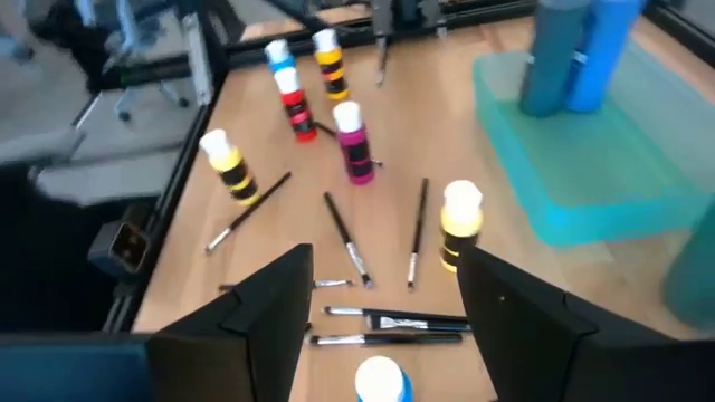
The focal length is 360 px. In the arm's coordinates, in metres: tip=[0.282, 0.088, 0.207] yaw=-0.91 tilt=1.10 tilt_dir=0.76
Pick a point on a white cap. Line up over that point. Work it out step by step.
White cap: pixel (378, 375)
Going straight down, the gripper lands: below the picture
Gap right in the picture ≈ -0.022 m
Gap up in the picture ≈ 0.003 m
Picture right, in the arm's axes = (cos(yaw), sin(yaw)) = (cos(-0.91), sin(-0.91)) = (0.614, -0.790)
Picture up, in the arm's axes = (-sin(yaw), cos(yaw)) = (0.790, 0.614)
Move = gap right · picture right + gap up · picture up = -0.022 · (0.614, -0.790) + 0.003 · (0.790, 0.614) = (-0.011, 0.019) m
Target = tip + move = (0.282, 0.088) + (-0.011, 0.019) = (0.271, 0.107) m
Length of the move = √((-0.011)² + 0.019²) = 0.022 m
Lined up before the move (within 0.02 m)? 0.022 ≥ 0.02, so no
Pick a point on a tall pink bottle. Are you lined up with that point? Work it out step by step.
Tall pink bottle: pixel (346, 112)
Going straight down, the gripper lands: below the picture
Gap right in the picture ≈ -0.044 m
Gap up in the picture ≈ 0.256 m
Picture right, in the arm's axes = (cos(yaw), sin(yaw)) = (cos(-0.91), sin(-0.91)) = (0.614, -0.790)
Picture up, in the arm's axes = (-sin(yaw), cos(yaw)) = (0.790, 0.614)
Move = gap right · picture right + gap up · picture up = -0.044 · (0.614, -0.790) + 0.256 · (0.790, 0.614) = (0.175, 0.192) m
Target = tip + move = (0.282, 0.088) + (0.175, 0.192) = (0.457, 0.280) m
Length of the move = √(0.175² + 0.192²) = 0.260 m
Lined up (within 0.02 m)? 0.260 ≥ 0.02, so no
